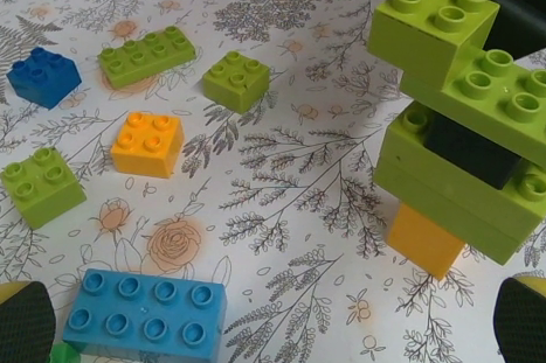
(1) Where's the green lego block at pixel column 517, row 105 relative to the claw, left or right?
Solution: right
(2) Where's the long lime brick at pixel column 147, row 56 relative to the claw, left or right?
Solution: left
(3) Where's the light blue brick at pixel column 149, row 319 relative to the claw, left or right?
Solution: left
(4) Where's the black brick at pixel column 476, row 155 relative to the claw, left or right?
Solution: right
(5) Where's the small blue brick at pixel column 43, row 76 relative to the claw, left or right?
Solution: left
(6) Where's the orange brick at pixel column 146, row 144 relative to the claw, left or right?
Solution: left
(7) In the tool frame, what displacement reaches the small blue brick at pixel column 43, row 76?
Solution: left 14.3 cm, down 2.1 cm, forward 20.8 cm
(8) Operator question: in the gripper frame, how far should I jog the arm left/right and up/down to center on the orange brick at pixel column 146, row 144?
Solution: left 6.7 cm, down 4.2 cm
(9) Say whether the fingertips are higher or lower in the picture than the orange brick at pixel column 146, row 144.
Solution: lower
